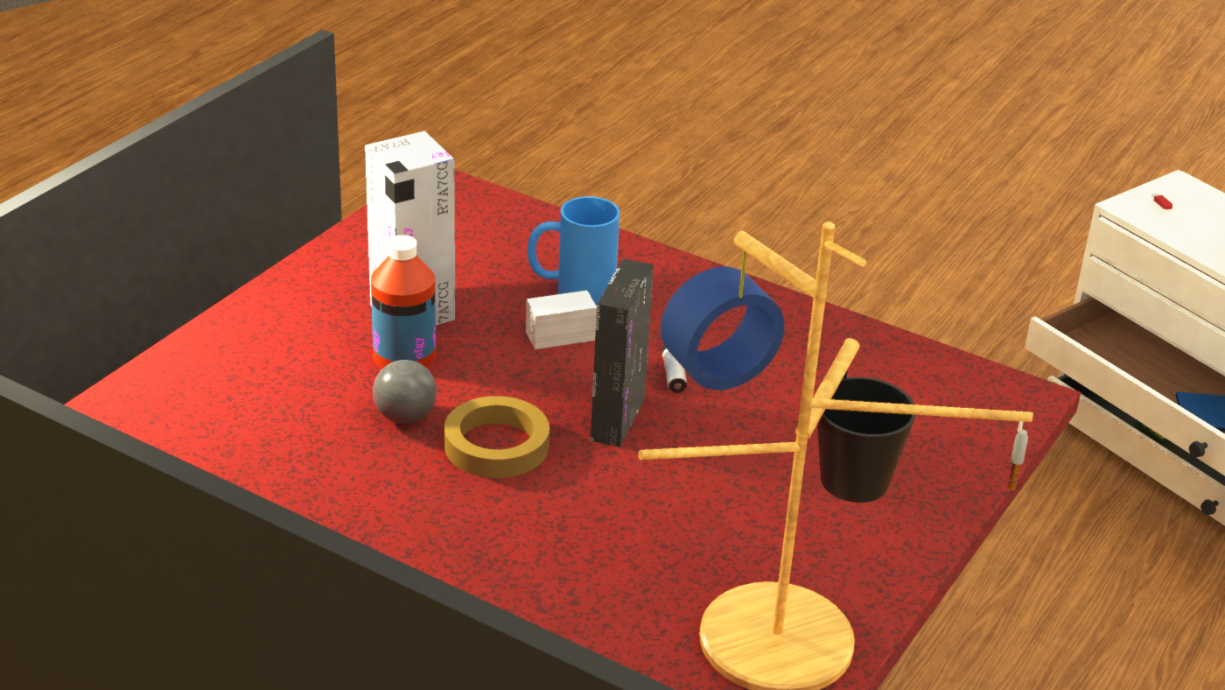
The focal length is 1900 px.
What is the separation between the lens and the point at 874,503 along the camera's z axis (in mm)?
1918

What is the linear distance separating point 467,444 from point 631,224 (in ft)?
7.313

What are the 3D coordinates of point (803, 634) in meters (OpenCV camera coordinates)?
(0.174, 0.264, 1.736)

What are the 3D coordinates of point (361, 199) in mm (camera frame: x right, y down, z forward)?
(-548, -318, 4160)

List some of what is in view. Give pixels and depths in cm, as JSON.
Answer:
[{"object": "cup", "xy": [862, 454], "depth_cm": 162.5}, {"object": "bottle", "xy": [403, 306], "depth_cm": 202.0}]

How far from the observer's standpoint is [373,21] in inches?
193.09

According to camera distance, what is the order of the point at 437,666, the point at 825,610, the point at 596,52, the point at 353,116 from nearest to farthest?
the point at 437,666 → the point at 825,610 → the point at 353,116 → the point at 596,52

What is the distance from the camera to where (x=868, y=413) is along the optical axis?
1690 mm

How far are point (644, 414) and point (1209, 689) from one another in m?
1.428

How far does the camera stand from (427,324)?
2.048 m

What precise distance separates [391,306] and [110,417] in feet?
1.025

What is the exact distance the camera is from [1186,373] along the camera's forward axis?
342.4 centimetres

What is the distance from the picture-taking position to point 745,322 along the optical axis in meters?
1.683

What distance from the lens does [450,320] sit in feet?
7.065

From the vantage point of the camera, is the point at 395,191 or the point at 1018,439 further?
the point at 395,191

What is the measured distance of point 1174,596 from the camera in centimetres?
319.7

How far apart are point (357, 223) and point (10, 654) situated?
2.457 feet

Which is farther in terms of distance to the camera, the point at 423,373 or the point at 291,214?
the point at 291,214
